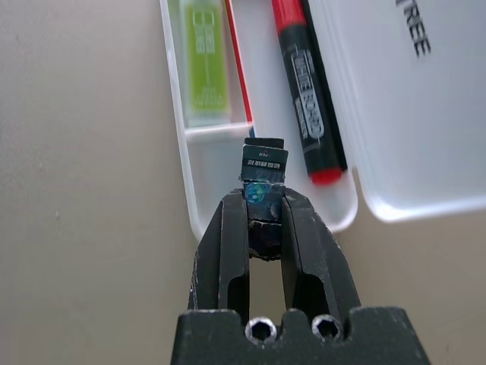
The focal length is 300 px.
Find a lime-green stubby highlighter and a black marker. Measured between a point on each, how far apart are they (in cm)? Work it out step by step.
Lime-green stubby highlighter: at (206, 93), depth ≈ 16.0 cm
Black marker: at (324, 171), depth ≈ 15.6 cm
Gap in the image plane ≈ 7.5 cm
Depth gap = 16.0 - 15.6 = 0.4 cm
Total distance = sqrt(gap in the image plane^2 + depth gap^2) = sqrt(7.5^2 + 0.4^2) = 7.5 cm
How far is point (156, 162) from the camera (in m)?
0.16
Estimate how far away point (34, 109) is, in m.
0.16
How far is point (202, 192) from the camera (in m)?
0.16
